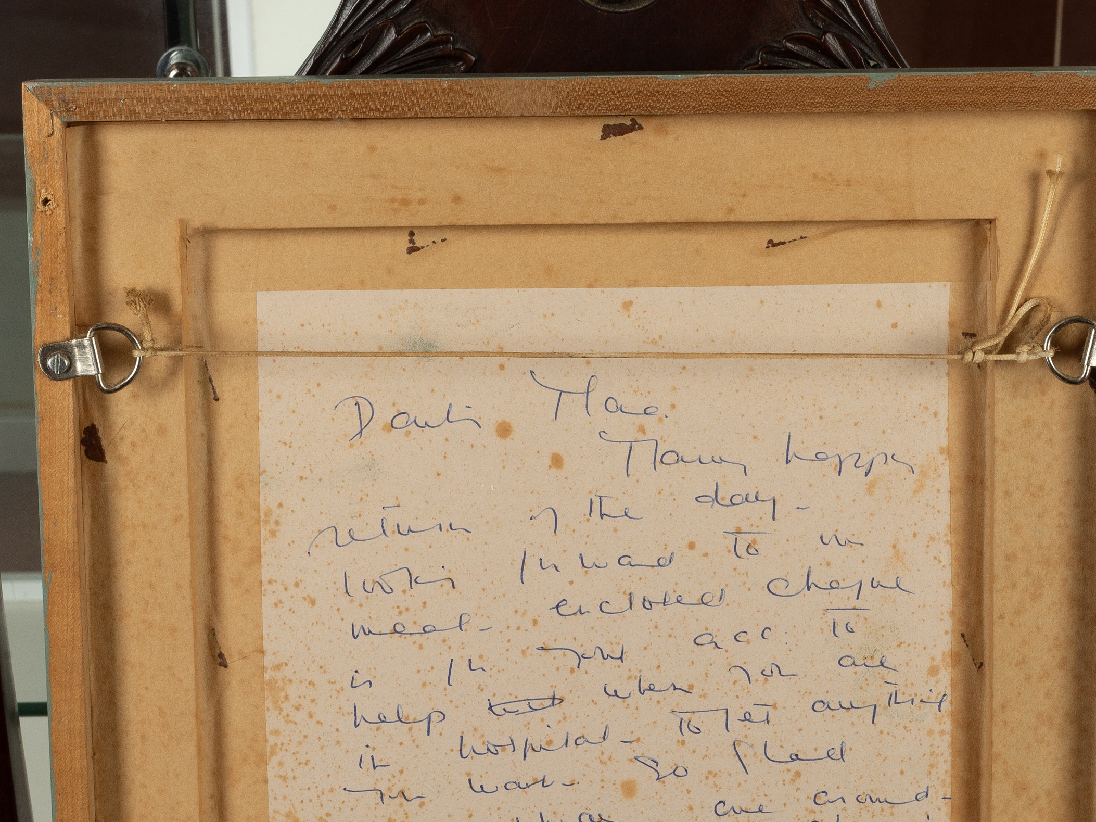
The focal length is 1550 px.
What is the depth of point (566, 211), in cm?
52.3
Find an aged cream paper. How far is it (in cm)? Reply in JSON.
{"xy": [607, 637], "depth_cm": 54.2}
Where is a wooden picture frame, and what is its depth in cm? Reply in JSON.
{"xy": [164, 640], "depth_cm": 54.0}
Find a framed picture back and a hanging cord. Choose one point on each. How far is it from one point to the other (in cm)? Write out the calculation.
Framed picture back: pixel (595, 633), depth ≈ 54.2 cm
Hanging cord: pixel (972, 350), depth ≈ 52.7 cm
Gap in the image plane ≈ 16.0 cm
Depth gap = 54.2 - 52.7 = 1.5 cm
Distance = √(gap in the image plane² + depth gap²) = √(16.0² + 1.5²) = 16.1 cm
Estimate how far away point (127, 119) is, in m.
0.519
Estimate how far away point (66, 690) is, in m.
0.534
